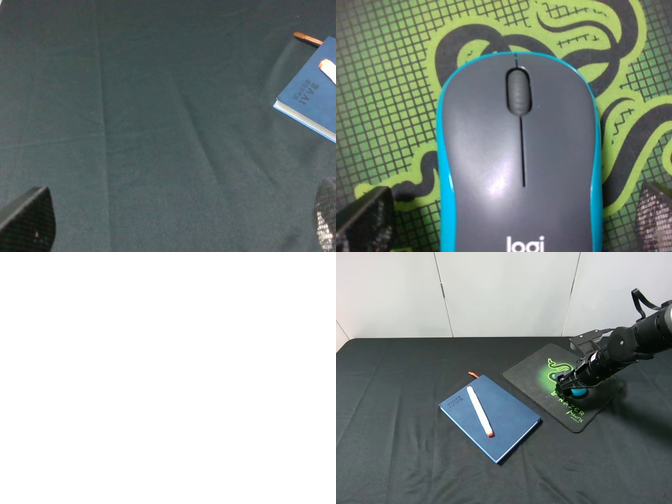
Question: Work out how the tool tip must move in its own frame to touch the mouse at 519,158.
Options: 0.2 cm to the right, then 2.7 cm up, then 1.3 cm back | 0.2 cm to the right, then 2.7 cm down, then 1.3 cm back
Answer: 0.2 cm to the right, then 2.7 cm up, then 1.3 cm back

